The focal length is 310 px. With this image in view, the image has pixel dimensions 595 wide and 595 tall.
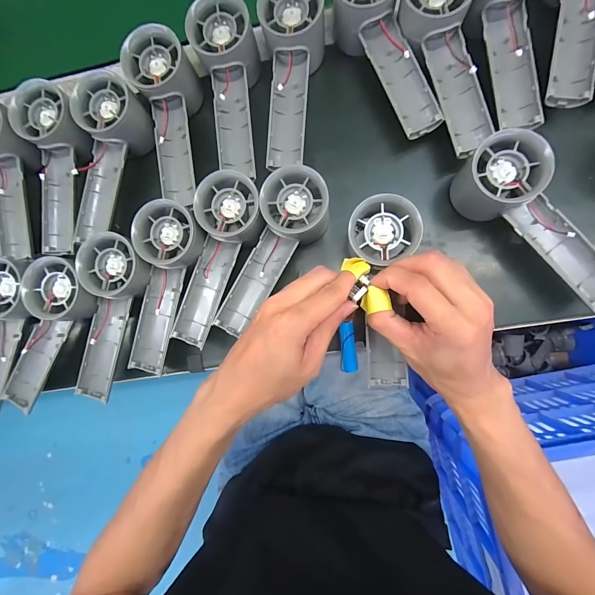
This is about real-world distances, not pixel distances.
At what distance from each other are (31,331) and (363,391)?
39.5 cm

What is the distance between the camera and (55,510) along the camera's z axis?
1.078m

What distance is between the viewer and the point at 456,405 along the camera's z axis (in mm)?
252

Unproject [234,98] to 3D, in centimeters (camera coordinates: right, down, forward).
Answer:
(-6.1, -19.2, 30.4)

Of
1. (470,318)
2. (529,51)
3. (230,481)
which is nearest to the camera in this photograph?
(470,318)

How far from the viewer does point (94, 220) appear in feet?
1.052

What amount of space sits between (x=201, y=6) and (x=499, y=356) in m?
0.850

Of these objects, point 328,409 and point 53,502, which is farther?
point 53,502

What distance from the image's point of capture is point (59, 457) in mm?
1109

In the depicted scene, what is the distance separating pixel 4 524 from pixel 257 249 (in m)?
1.450

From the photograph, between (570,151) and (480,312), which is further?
(570,151)

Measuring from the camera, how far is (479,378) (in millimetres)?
235

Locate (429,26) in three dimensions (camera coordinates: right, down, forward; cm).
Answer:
(11.1, -22.8, 26.4)

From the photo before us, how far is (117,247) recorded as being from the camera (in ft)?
0.943

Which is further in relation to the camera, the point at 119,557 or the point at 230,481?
the point at 230,481

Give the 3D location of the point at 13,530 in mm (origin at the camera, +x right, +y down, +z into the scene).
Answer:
(-954, 782, 1054)

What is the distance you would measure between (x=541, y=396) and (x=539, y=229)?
43.6cm

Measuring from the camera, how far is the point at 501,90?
277 mm

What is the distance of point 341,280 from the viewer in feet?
0.778

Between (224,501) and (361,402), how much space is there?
22.9 centimetres

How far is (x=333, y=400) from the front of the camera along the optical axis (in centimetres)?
45.5

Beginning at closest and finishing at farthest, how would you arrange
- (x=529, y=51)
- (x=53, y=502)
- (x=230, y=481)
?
(x=529, y=51)
(x=230, y=481)
(x=53, y=502)

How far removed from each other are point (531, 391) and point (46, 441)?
143.6 cm
